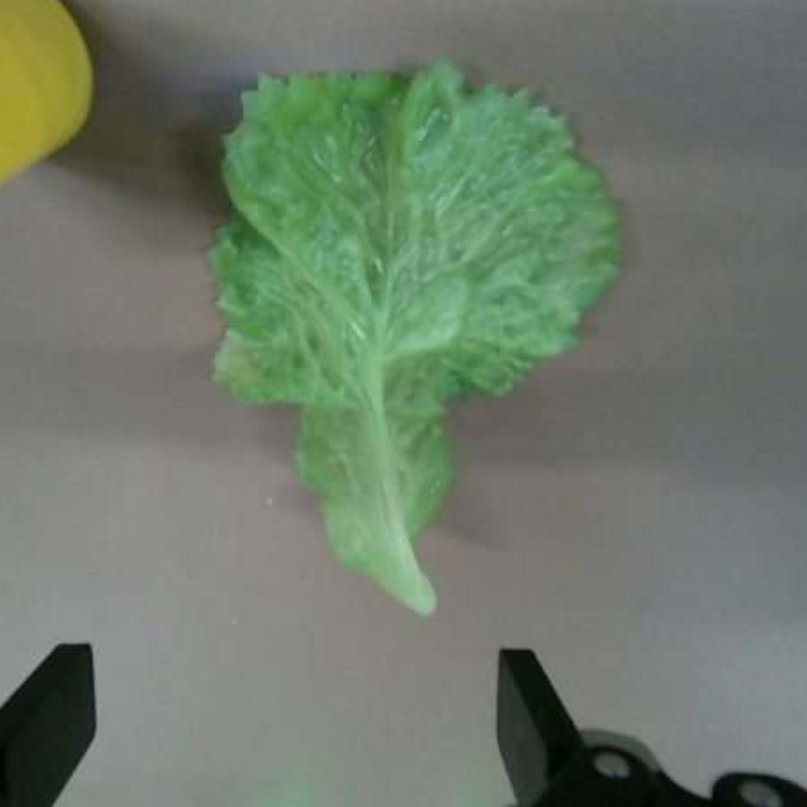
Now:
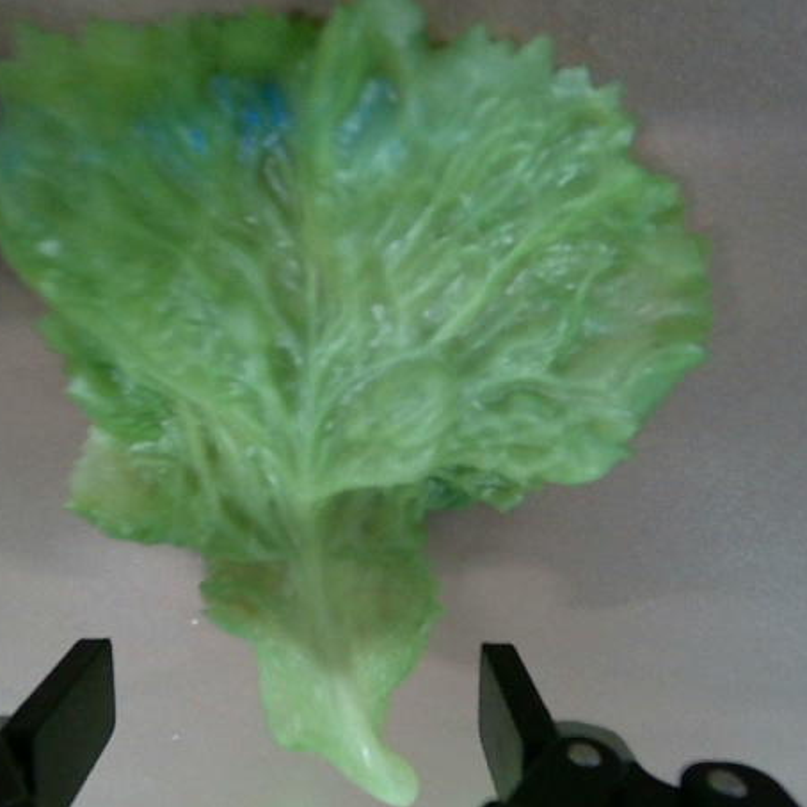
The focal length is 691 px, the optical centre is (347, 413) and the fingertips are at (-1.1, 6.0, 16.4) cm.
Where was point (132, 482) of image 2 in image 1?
[254, 367]
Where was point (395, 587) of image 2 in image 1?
[428, 445]
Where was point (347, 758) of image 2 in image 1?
[390, 569]
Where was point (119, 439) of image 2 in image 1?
[247, 339]
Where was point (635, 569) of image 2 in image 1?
[585, 447]
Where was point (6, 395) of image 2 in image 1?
[171, 309]
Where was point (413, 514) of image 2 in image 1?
[439, 396]
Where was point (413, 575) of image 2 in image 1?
[439, 439]
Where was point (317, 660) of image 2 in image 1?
[376, 485]
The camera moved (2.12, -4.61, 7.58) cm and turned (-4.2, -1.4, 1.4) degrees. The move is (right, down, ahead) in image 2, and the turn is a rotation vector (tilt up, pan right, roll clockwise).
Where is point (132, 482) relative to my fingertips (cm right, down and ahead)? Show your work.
Match in image 1: (254, 367)
Lens distortion: small
With the camera's turn undone = (254, 367) rotated by (4.2, 1.4, -1.4) degrees = (269, 318)
Shift in y = 318 − 482 = -164 px
Pixels from centre = 318 − 413 = -95 px
Depth = (focal length × move down − pixels from centre × move ahead) / shift = (691 × (-4.61) − (-95) × 7.58) / (-164) = (-3185.51 − (-720.1)) / (-164) = -2465.41 / (-164) = 15.0 cm
Right of the camera = (x − centre x) × depth / focal length = (132 − 347) × 15.0 / 691 = -4.7 cm
Down from the camera = (y − centre y) × depth / focal length = (482 − 413) × 15.0 / 691 = 1.5 cm
From the fingertips = (right, down, depth) − fingertips = (-4.7, 1.5, 15.0) − (-1.1, 6.0, 16.4) = (-3.6, -4.5, -1.4) cm
Would the fingertips close on that exact spot? no
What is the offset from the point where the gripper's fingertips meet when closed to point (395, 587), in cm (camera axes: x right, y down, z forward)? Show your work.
Match in image 1: (428, 445)
Lens distortion: small
With the camera's turn undone = (428, 445) rotated by (4.2, 1.4, -1.4) degrees = (445, 392)
Shift in y = 392 − 587 = -195 px
Pixels from centre = 392 − 413 = -21 px
Depth = (focal length × move down − pixels from centre × move ahead) / shift = (691 × (-4.61) − (-21) × 7.58) / (-195) = (-3185.51 − (-159.18)) / (-195) = -3026.33 / (-195) = 15.5 cm
Right of the camera = (x − centre x) × depth / focal length = (395 − 347) × 15.5 / 691 = 1.1 cm
Down from the camera = (y − centre y) × depth / focal length = (587 − 413) × 15.5 / 691 = 3.9 cm
From the fingertips = (right, down, depth) − fingertips = (1.1, 3.9, 15.5) − (-1.1, 6.0, 16.4) = (2.2, -2.1, -0.9) cm
Would the fingertips close on that exact spot? no
